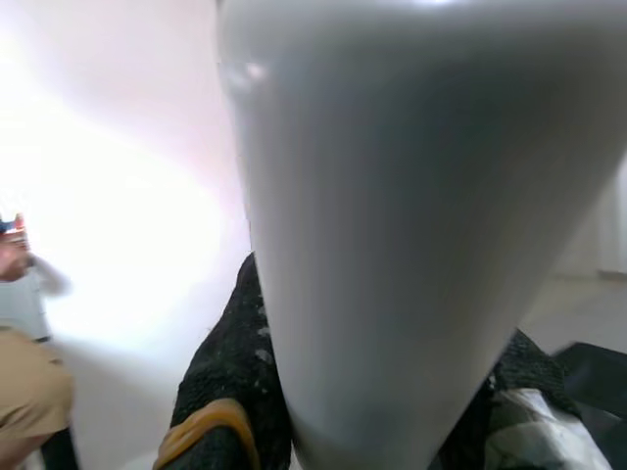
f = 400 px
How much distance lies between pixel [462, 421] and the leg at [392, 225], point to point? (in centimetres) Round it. 4 centimeters
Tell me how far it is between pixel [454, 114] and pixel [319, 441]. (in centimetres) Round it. 5 centimeters
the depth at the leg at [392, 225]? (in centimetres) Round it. 5 centimeters
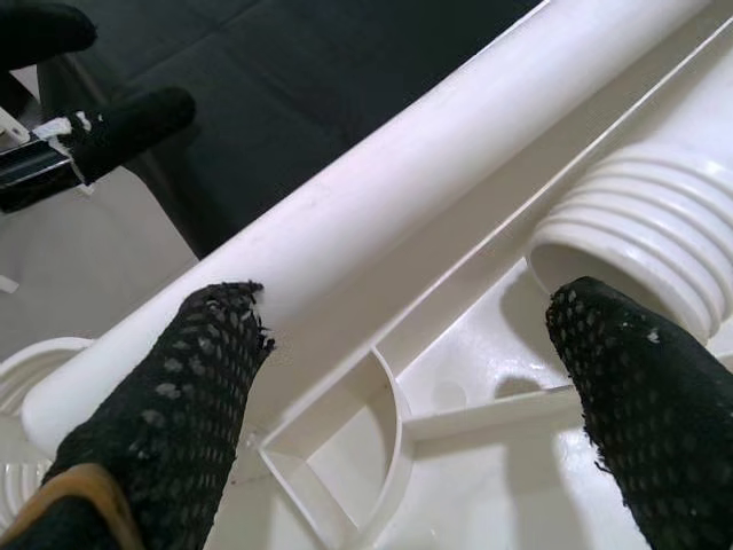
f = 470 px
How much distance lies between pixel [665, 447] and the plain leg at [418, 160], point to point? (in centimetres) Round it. 7 centimeters
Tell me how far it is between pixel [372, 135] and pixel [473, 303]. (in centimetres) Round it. 8 centimeters
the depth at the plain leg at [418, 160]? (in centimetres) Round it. 11 centimeters
